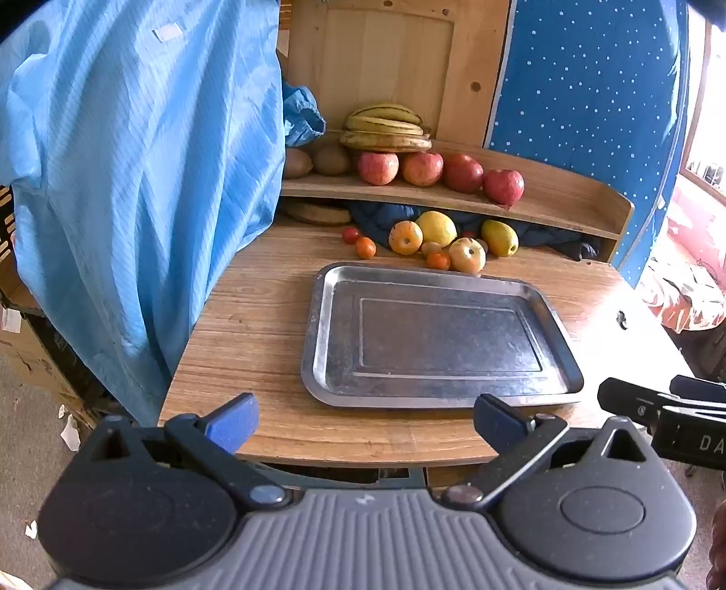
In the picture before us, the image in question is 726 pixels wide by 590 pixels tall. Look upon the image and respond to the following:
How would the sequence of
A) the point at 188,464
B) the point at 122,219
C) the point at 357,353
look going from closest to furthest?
the point at 188,464 → the point at 122,219 → the point at 357,353

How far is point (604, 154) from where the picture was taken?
496 mm

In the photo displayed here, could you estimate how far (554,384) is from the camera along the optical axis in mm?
326

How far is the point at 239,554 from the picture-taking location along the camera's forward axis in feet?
0.134

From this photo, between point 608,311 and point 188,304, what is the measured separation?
603 millimetres

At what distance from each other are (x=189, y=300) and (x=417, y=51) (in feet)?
1.698

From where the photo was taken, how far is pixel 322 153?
1.689ft

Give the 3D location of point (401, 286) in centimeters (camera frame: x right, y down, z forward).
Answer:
(4.8, -3.8, 43.7)

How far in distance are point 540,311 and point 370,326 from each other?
0.228 m

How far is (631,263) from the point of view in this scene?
0.640 metres

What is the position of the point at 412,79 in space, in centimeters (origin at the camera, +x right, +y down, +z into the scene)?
(8.1, -40.2, 46.9)

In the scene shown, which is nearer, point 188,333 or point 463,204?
point 188,333

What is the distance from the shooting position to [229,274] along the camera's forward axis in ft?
1.414

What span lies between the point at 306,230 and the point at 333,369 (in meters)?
0.275

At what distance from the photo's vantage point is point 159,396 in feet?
1.305

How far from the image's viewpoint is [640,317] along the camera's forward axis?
17.26 inches

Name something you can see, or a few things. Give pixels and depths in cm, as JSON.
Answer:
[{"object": "crumpled blue bag", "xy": [301, 114], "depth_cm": 46.9}, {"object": "tomato", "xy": [350, 235], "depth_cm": 49.9}, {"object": "shelf", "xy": [566, 191], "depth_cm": 55.9}, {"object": "table", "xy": [254, 327], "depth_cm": 36.8}]

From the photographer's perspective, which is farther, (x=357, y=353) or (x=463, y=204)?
(x=463, y=204)
